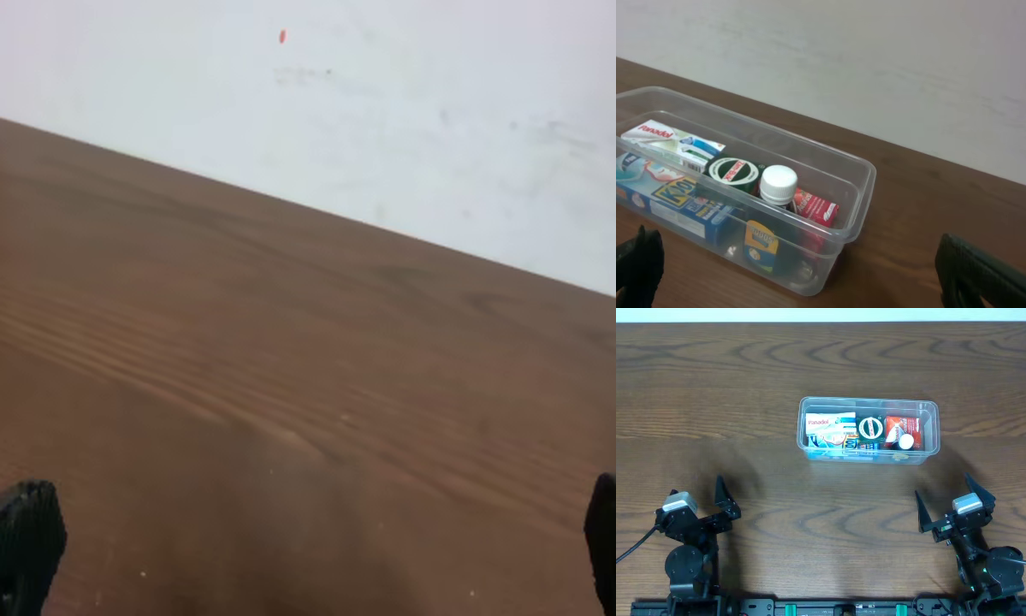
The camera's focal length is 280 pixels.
Q: What's the straight distance from the white wall seen at [871, 59] over to the point at [621, 271]? Reply in plain English.
A: The direct distance between the white wall seen at [871, 59] and the point at [621, 271] works out to 540 mm.
Q: I'd like the distance from the camera to the white wall seen at [871, 59]. Reply in plain English.
A: The camera's distance to the white wall seen at [871, 59] comes out to 542 mm.
Q: I want to know how far the point at [621, 271] is from the camera. Reply in plain English.
A: Measured from the camera, the point at [621, 271] is 69 mm away.
Q: Can you tell if the point at [679, 227] is closer to the camera than the point at [847, 131]? Reply YES or NO.
A: YES.
Q: What distance is the point at [889, 69] from the camera at? Reply in plain English.
A: The point at [889, 69] is at a depth of 542 mm.
Q: How far does the camera sit from the point at [835, 24]? Reply in plain English.
A: Measured from the camera, the point at [835, 24] is 528 mm away.
Q: Going by depth from the camera, is the point at [887, 115] the nearer one relative to the point at [626, 60]? Reply YES or NO.
A: YES.
Q: How far are the point at [626, 60] and the point at [847, 131] from each other? Reply in plain English.
A: The distance from the point at [626, 60] to the point at [847, 131] is 618 mm.
